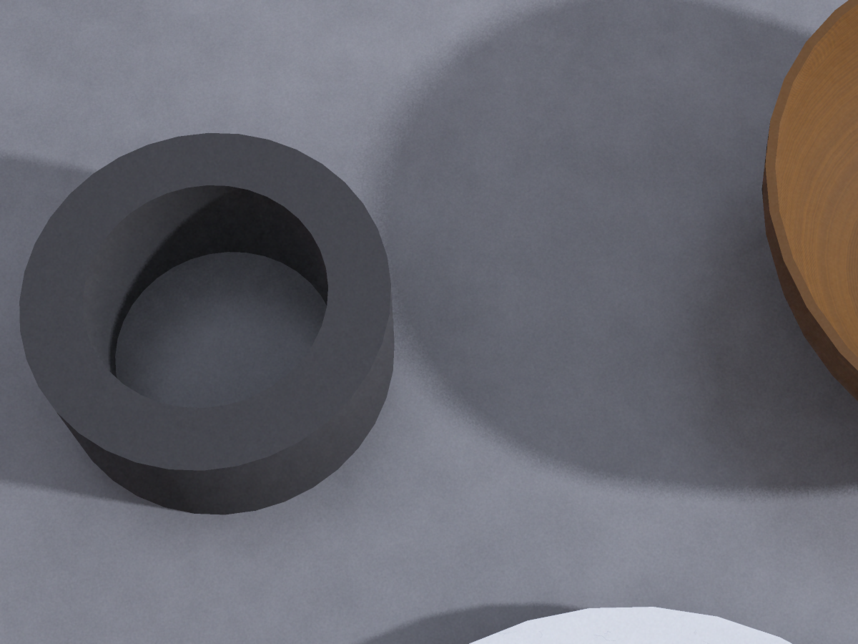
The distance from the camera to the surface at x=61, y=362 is 415 mm.
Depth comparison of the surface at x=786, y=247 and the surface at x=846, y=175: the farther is the surface at x=846, y=175.
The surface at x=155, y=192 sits 438 mm from the camera.
